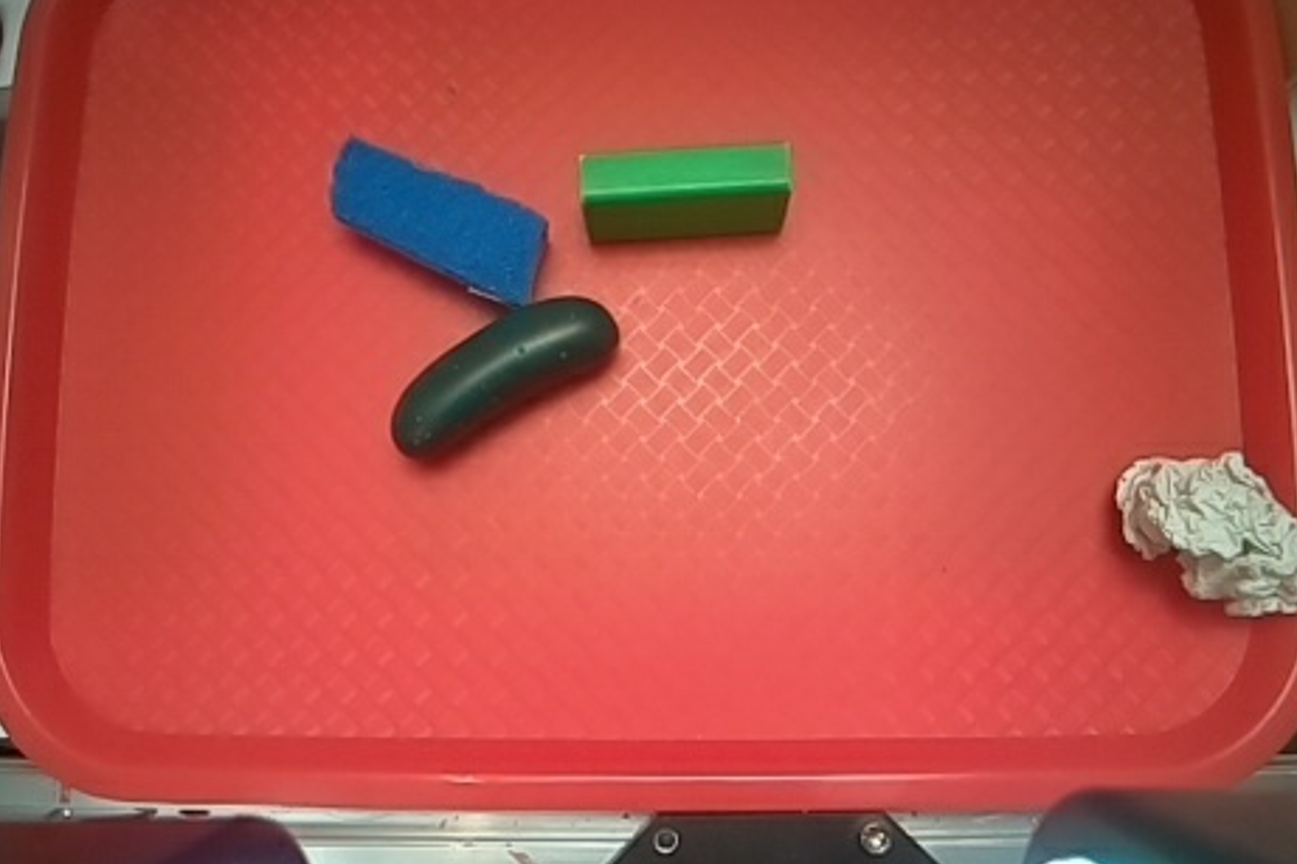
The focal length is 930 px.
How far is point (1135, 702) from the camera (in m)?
0.276
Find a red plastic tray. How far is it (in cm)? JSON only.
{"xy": [625, 674], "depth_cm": 27.9}
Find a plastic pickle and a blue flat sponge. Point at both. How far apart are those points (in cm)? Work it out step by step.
Plastic pickle: at (502, 378), depth ≈ 26.4 cm
Blue flat sponge: at (434, 215), depth ≈ 26.7 cm
Difference across the image ≈ 5.3 cm
Depth difference = 26.7 - 26.4 = 0.3 cm
Distance = √(difference across the image² + depth difference²) = √(5.3² + 0.3²) = 5.3 cm
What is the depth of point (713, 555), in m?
0.281
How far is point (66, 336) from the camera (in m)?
0.288
